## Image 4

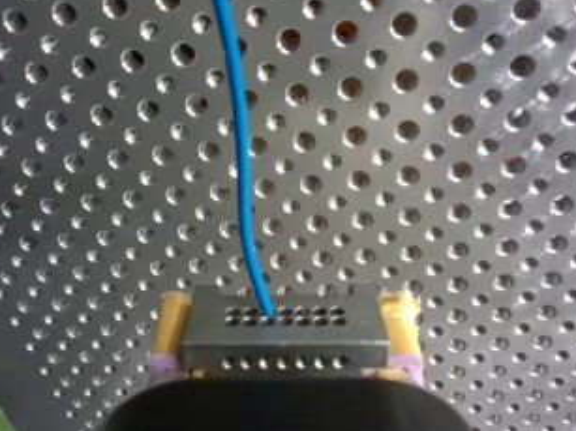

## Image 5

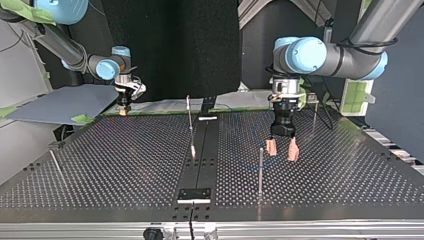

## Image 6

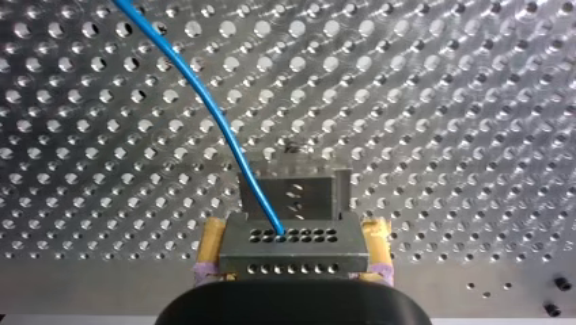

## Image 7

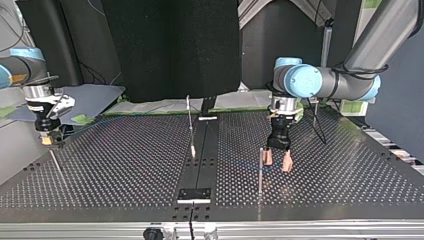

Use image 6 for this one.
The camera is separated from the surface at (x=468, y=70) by 271 millimetres.
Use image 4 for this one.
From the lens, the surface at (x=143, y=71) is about 217 millimetres away.
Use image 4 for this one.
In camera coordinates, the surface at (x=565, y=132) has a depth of 215 millimetres.
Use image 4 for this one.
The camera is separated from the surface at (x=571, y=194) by 229 millimetres.
